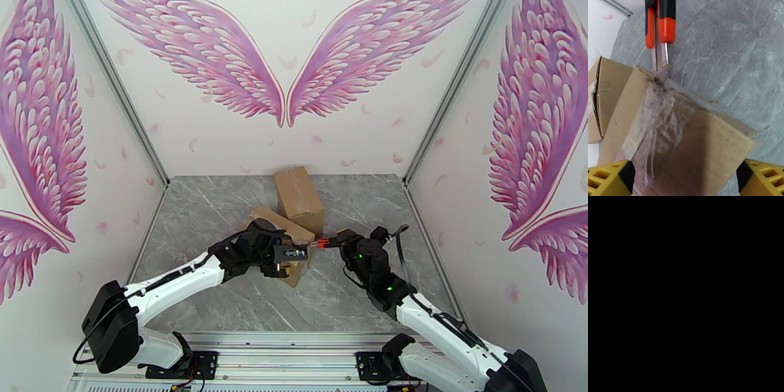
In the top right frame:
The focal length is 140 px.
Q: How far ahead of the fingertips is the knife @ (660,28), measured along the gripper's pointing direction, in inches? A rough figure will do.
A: 2in
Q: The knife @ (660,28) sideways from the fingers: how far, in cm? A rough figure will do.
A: Left by 2cm
